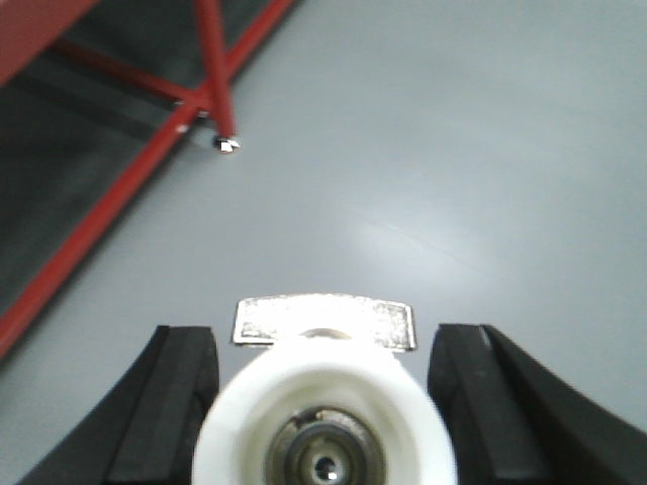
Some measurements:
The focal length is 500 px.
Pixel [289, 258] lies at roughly 1.3 meters from the camera.
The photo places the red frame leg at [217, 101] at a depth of 1.3 meters.
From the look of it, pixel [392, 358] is 0.1 meters from the camera.
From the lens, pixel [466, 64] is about 1.7 meters away.
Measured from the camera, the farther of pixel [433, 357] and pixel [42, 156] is pixel [42, 156].
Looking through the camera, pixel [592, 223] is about 1.4 meters away.
